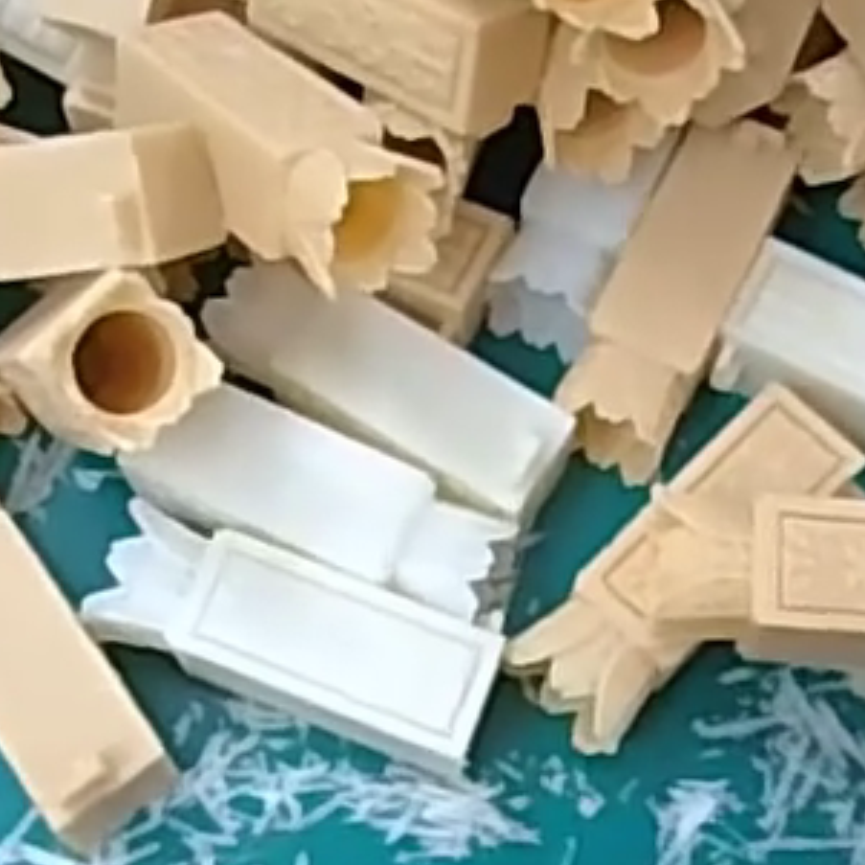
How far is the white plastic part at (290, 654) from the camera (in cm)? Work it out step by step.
Endpoints: (107, 564), (484, 710)
Real size ≈ 6.2 cm
Apparent size = √((484 - 107)² + (710 - 564)²) = 404 px
Focal length ≈ 1680 px
Depth = focal length × real size / apparent size = 1680 × 6.2 / 404 = 25.8 cm
